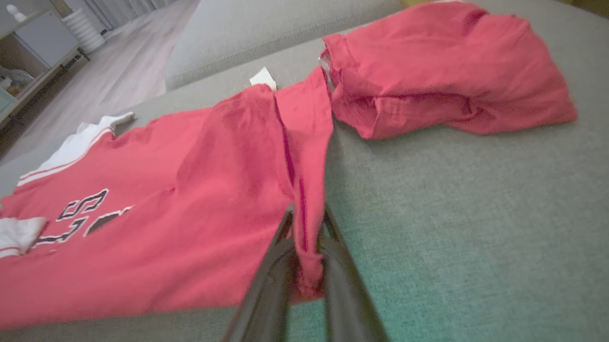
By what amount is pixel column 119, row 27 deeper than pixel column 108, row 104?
Roughly 5 feet.

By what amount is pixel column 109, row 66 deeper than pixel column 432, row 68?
Roughly 6 feet.

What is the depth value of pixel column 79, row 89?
Roughly 6 feet.

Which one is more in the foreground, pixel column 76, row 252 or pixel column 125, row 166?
Pixel column 76, row 252.

